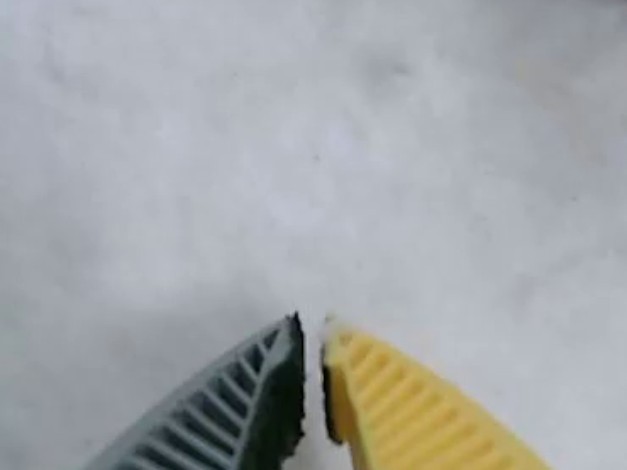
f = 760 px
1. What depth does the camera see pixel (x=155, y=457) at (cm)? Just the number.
10.0
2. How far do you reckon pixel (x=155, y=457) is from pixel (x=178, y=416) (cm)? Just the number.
0.7
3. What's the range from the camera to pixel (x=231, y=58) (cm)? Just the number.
17.9
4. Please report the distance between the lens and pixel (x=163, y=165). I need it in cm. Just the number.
18.1
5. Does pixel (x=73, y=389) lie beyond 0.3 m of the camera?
No
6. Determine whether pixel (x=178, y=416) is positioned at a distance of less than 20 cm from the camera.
Yes
